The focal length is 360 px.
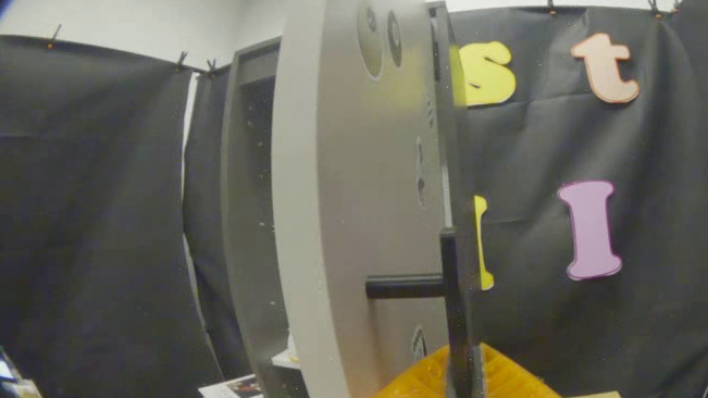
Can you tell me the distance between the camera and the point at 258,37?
1944 millimetres

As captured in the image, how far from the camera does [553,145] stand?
0.957 metres

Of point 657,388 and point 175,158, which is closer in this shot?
point 657,388

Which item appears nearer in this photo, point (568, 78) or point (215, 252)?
point (568, 78)

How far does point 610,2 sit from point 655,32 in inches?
11.96

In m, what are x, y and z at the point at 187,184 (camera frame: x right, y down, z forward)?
(-0.698, -0.077, 1.363)

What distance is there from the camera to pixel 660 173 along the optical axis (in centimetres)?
79.6

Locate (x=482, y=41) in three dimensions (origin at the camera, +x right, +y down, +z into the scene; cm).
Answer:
(40.3, -63.9, 107.4)

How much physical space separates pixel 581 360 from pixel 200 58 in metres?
2.030

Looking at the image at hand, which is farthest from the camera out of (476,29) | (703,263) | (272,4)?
(272,4)

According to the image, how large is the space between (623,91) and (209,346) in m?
1.831

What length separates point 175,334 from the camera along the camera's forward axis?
113.2 cm

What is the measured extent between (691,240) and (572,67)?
0.770 m

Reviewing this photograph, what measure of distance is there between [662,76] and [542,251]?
0.818m

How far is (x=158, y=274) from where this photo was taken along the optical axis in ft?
3.759

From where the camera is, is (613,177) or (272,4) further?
(272,4)

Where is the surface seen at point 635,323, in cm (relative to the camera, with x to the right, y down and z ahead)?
(87.1, 46.4, 80.7)

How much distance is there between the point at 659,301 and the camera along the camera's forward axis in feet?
2.540

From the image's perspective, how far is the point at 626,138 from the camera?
2.774 feet

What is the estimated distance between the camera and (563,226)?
938 millimetres

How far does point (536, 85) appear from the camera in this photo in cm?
98.8

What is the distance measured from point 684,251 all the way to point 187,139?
189.9 cm

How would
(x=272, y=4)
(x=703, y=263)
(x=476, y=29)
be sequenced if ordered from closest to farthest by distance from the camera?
(x=703, y=263) < (x=476, y=29) < (x=272, y=4)
